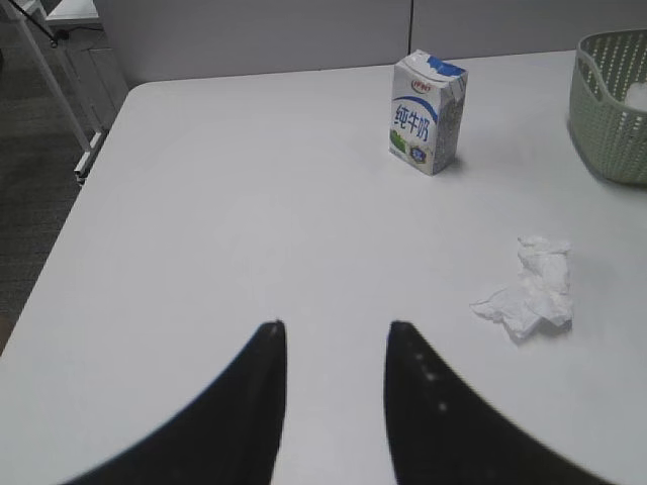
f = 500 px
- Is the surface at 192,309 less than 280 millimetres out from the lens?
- No.
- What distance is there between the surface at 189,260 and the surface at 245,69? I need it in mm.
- 328 millimetres.
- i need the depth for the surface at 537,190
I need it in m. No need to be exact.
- 0.47 metres.
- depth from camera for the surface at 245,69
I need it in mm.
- 658 millimetres.
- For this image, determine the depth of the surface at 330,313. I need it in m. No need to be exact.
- 0.39 metres.
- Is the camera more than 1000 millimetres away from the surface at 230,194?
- No.
